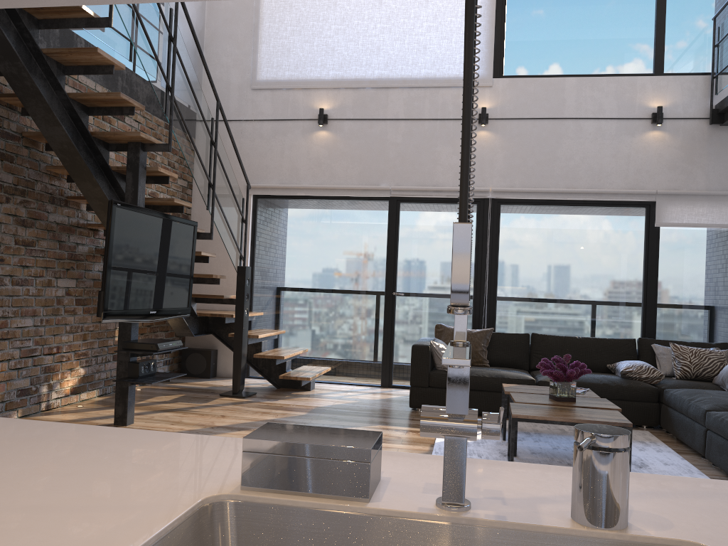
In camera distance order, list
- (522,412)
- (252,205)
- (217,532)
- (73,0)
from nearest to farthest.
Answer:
(217,532) < (73,0) < (522,412) < (252,205)

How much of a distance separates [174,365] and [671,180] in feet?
18.0

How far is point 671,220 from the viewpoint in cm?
624

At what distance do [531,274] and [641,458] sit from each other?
272cm

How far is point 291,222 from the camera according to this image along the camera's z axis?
6.98m

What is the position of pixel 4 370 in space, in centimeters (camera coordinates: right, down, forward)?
(-248, 60, 435)

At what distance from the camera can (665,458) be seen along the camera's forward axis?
13.7 feet

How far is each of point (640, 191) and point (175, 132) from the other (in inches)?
175

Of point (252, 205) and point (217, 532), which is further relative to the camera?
point (252, 205)

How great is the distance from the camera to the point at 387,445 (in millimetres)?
4203

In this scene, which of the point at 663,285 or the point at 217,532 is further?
the point at 663,285

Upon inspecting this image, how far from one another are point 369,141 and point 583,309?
2.85 metres

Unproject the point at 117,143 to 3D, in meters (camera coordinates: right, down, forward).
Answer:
(-1.77, -1.00, 4.53)

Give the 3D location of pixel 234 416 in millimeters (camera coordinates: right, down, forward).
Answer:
(-1009, 1044, 4928)

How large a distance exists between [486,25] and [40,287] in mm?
4964

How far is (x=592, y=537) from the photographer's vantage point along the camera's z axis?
86 centimetres

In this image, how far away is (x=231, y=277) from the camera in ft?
23.0

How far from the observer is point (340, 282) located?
22.6 feet

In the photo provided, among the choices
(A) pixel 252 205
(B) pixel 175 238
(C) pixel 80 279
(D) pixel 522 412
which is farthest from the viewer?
(A) pixel 252 205

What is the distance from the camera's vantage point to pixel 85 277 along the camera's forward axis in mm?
5221

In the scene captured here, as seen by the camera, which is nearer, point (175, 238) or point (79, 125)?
point (79, 125)

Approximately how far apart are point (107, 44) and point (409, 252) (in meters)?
3.49

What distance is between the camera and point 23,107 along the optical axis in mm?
4373
